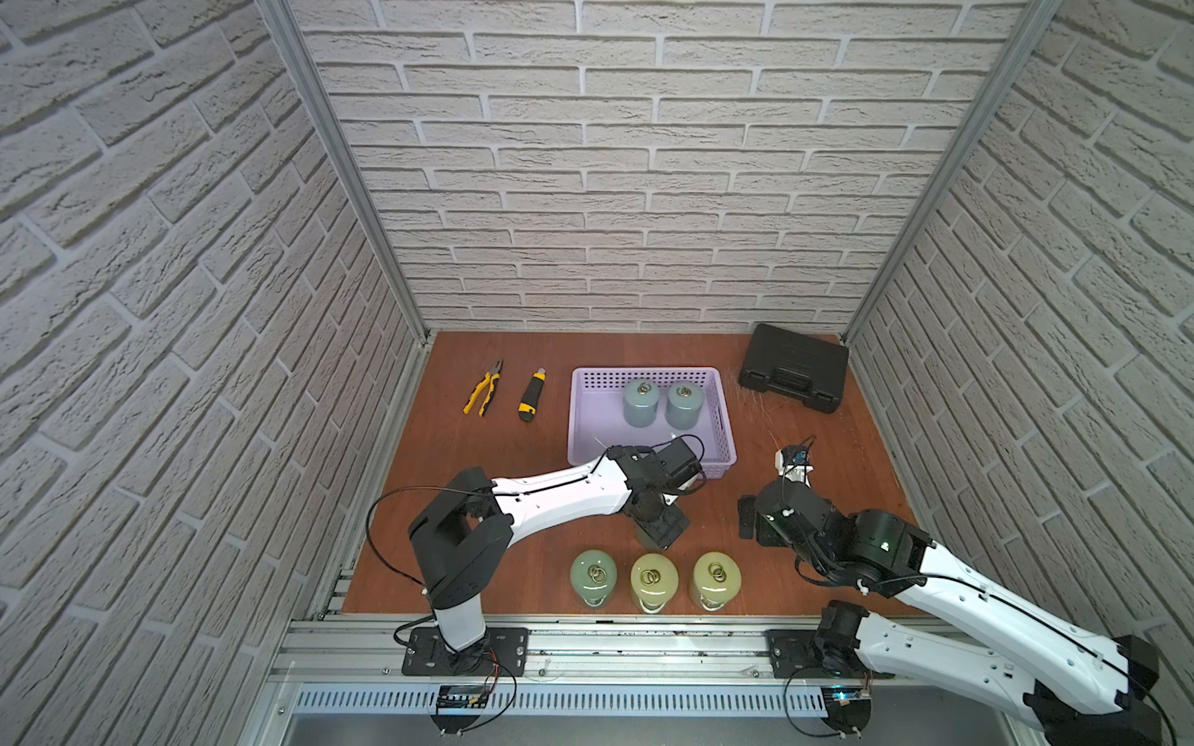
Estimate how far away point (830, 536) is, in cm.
52.9
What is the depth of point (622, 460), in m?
0.613
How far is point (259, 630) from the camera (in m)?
0.709
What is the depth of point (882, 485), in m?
0.959
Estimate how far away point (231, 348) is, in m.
0.640
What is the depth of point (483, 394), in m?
1.086
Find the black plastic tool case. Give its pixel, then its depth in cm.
(813, 369), 108.6 cm
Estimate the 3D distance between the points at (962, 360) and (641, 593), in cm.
74.9
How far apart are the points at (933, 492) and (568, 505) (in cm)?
84.9
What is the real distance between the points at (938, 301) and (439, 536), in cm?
102.8
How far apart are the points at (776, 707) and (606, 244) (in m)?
0.949
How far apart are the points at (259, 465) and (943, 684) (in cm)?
99.8
